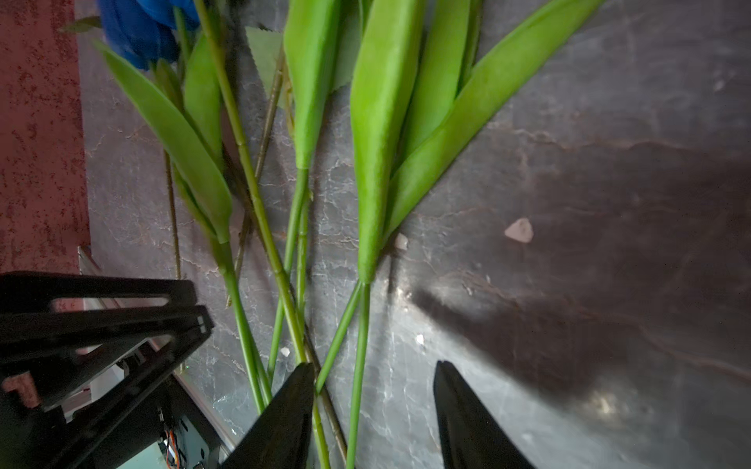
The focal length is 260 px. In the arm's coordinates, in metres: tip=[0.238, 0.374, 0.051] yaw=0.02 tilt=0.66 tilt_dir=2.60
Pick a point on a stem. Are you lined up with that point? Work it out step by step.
Stem: at (366, 285)
Going straight down, the gripper lands at: (414, 334)
Offset right in the image ~ -0.017 m
Offset up in the image ~ 0.023 m
Image right, in the arm's axes = (cos(yaw), sin(yaw)) = (cos(0.02), sin(0.02)) = (1.000, 0.020)
Image up, in the arm's axes = (-sin(yaw), cos(yaw)) = (-0.020, 1.000)
Move = offset right * image right + offset up * image up = -0.017 * (1.000, 0.020) + 0.023 * (-0.020, 1.000) = (-0.017, 0.023) m
Goal = tip + move = (0.238, 0.374) + (-0.017, 0.023) = (0.221, 0.397) m
Distance to move = sqrt((-0.017)**2 + 0.023**2) = 0.029 m
Lined up (within 0.02 m)? 0.029 >= 0.02, so no
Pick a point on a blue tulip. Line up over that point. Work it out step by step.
Blue tulip: at (142, 40)
Going straight down, the gripper lands at: (414, 334)
Offset right in the image ~ -0.154 m
Offset up in the image ~ 0.144 m
Image right, in the arm's axes = (cos(yaw), sin(yaw)) = (cos(0.02), sin(0.02)) = (1.000, 0.020)
Image up, in the arm's axes = (-sin(yaw), cos(yaw)) = (-0.020, 1.000)
Move = offset right * image right + offset up * image up = -0.154 * (1.000, 0.020) + 0.144 * (-0.020, 1.000) = (-0.157, 0.141) m
Goal = tip + move = (0.238, 0.374) + (-0.157, 0.141) = (0.081, 0.515) m
Distance to move = sqrt((-0.157)**2 + 0.141**2) = 0.211 m
Lined up before moving (within 0.02 m)? 0.211 >= 0.02, so no
